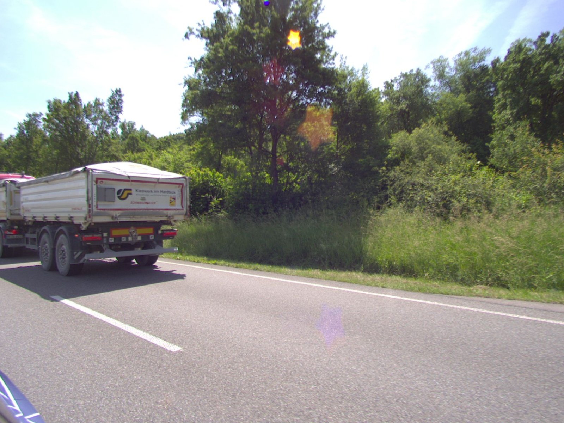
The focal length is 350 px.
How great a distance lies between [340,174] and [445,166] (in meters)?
7.39

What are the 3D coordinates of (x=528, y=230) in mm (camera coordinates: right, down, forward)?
(6245, 462, 8887)

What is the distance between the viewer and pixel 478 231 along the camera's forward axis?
977 centimetres

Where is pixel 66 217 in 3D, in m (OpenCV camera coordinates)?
(-5.10, 0.14, 8.35)

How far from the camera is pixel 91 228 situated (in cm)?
881

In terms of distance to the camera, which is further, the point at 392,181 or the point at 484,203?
the point at 392,181

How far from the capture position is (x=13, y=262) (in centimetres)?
1154

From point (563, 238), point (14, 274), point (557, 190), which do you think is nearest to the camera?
point (563, 238)

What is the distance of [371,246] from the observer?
1103 centimetres

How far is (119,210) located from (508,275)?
892 cm

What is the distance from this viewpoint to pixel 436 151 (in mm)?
14787

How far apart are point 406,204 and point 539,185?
14.0ft

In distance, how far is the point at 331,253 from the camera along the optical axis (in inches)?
468

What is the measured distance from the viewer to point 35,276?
8984 mm

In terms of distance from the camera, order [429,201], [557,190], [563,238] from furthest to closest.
[429,201], [557,190], [563,238]

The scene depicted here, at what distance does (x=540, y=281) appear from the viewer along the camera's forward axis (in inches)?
316

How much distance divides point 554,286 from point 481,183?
4.56 meters

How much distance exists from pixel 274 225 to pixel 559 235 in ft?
30.1

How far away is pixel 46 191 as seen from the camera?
9.30 m

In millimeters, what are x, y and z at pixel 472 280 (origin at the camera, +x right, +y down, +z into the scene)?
(4854, 1697, 8973)

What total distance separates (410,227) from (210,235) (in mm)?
5981

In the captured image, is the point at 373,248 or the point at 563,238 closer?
the point at 563,238
